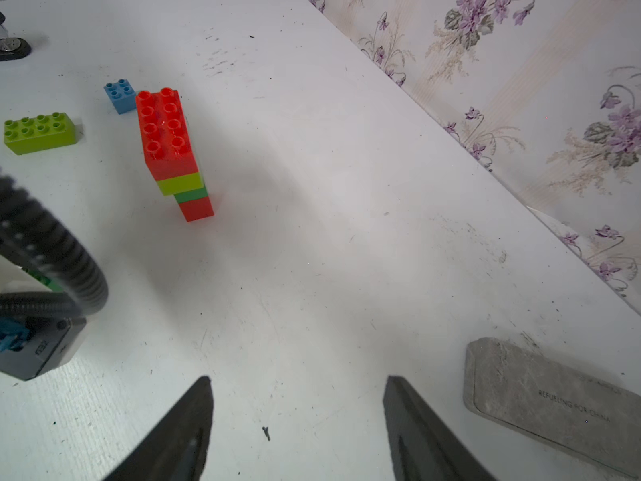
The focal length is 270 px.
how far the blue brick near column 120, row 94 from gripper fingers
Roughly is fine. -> About 423 mm.
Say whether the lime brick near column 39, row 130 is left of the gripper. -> Yes.
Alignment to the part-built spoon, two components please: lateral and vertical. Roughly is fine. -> Left: 92 mm, then up: 57 mm.
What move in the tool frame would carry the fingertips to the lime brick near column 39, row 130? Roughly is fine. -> Left: 307 mm, then up: 53 mm, then forward: 272 mm.
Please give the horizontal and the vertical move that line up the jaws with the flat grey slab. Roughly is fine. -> Right: 242 mm, then down: 156 mm.
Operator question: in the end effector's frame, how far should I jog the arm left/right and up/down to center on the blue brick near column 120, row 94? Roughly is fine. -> Left: 239 mm, then up: 88 mm.
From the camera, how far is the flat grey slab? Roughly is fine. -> About 251 mm.
